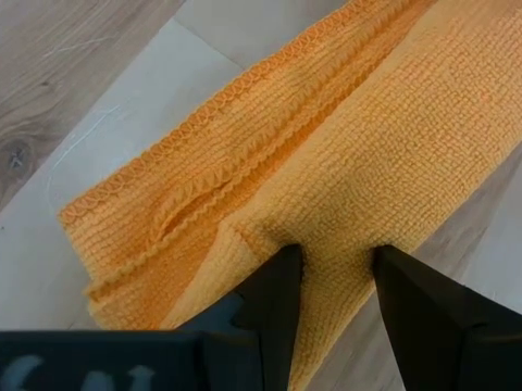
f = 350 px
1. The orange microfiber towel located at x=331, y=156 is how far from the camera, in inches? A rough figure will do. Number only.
4
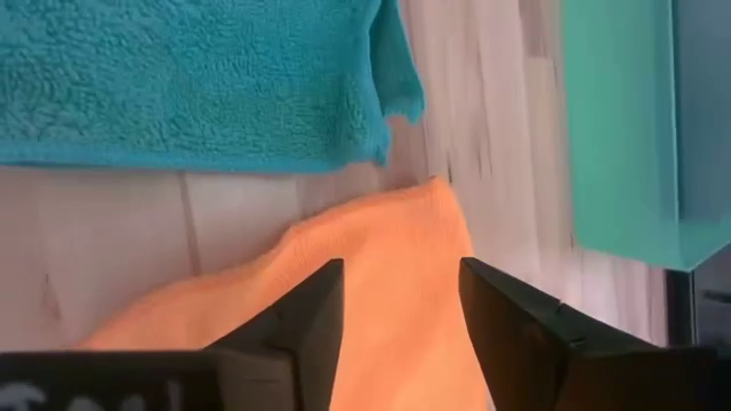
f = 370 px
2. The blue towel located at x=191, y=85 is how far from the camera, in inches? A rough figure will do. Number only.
5
